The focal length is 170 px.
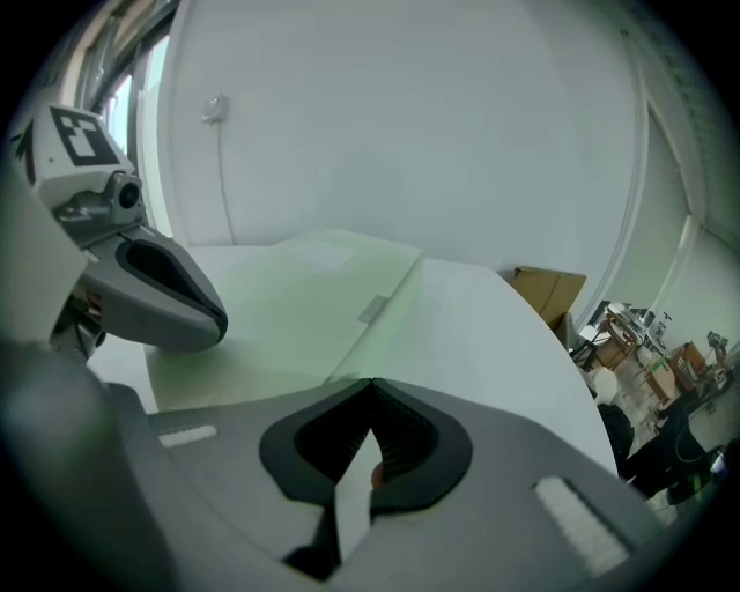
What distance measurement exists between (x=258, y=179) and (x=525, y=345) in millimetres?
780

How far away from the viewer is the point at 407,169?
431 millimetres

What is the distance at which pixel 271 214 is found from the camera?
1.695ft

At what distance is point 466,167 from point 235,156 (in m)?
0.738

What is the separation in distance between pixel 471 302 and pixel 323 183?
0.505m

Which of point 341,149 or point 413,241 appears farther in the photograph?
point 413,241

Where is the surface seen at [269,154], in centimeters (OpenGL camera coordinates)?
(-31.2, 43.2, -41.1)

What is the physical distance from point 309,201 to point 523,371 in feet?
2.076

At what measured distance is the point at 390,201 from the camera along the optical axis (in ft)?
1.593

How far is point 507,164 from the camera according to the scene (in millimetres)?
382

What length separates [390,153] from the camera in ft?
1.345

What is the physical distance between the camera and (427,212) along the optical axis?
49.3 centimetres

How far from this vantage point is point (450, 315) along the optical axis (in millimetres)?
258

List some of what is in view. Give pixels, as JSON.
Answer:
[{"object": "folder", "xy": [295, 306]}]

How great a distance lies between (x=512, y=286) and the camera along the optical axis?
0.565 m

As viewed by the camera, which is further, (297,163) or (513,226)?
(513,226)

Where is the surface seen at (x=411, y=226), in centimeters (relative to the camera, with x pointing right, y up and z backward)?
(12.7, 21.1, -52.0)

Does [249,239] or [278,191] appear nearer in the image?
[278,191]
